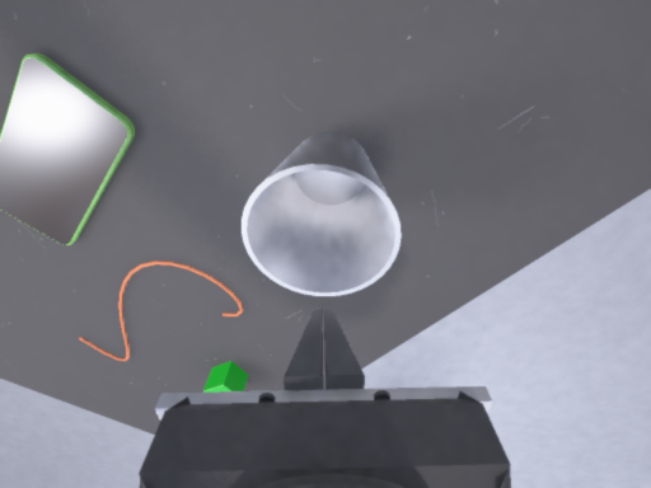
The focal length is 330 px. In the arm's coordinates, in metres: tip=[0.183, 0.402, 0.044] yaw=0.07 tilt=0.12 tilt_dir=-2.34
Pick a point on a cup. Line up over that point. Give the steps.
Cup: at (322, 220)
Where the gripper would land: (336, 182)
Error right in the picture ≈ -0.011 m
Error up in the picture ≈ -0.022 m
Picture right, in the arm's axes = (cos(yaw), sin(yaw)) = (cos(0.07), sin(0.07)) = (0.998, 0.070)
Picture up, in the arm's axes = (-sin(yaw), cos(yaw)) = (-0.070, 0.998)
Move = error right × picture right + error up × picture up = -0.011 × (0.998, 0.070) + (-0.022) × (-0.070, 0.998) = (-0.009, -0.023) m
Goal = tip + move = (0.183, 0.402) + (-0.009, -0.023) = (0.174, 0.379) m
Distance to move = √((-0.009)² + (-0.023)²) = 0.025 m
Already lined up (within 0.02 m)? 0.025 ≥ 0.02, so no
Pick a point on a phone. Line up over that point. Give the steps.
Phone: at (57, 149)
Where the gripper would land: (336, 182)
Error right in the picture ≈ -0.214 m
Error up in the picture ≈ 0.025 m
Picture right, in the arm's axes = (cos(yaw), sin(yaw)) = (cos(0.07), sin(0.07)) = (0.998, 0.070)
Picture up, in the arm's axes = (-sin(yaw), cos(yaw)) = (-0.070, 0.998)
Move = error right × picture right + error up × picture up = -0.214 × (0.998, 0.070) + 0.025 × (-0.070, 0.998) = (-0.215, 0.010) m
Goal = tip + move = (0.183, 0.402) + (-0.215, 0.010) = (-0.032, 0.412) m
Distance to move = √((-0.215)² + 0.010²) = 0.215 m
Already lined up (within 0.02 m)? 0.215 ≥ 0.02, so no
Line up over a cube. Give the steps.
Cube: at (226, 378)
Where the gripper would land: (336, 182)
Error right in the picture ≈ -0.129 m
Error up in the picture ≈ -0.250 m
Picture right, in the arm's axes = (cos(yaw), sin(yaw)) = (cos(0.07), sin(0.07)) = (0.998, 0.070)
Picture up, in the arm's axes = (-sin(yaw), cos(yaw)) = (-0.070, 0.998)
Move = error right × picture right + error up × picture up = -0.129 × (0.998, 0.070) + (-0.250) × (-0.070, 0.998) = (-0.111, -0.259) m
Goal = tip + move = (0.183, 0.402) + (-0.111, -0.259) = (0.072, 0.143) m
Distance to move = √((-0.111)² + (-0.259)²) = 0.282 m
Already lined up (within 0.02 m)? 0.282 ≥ 0.02, so no
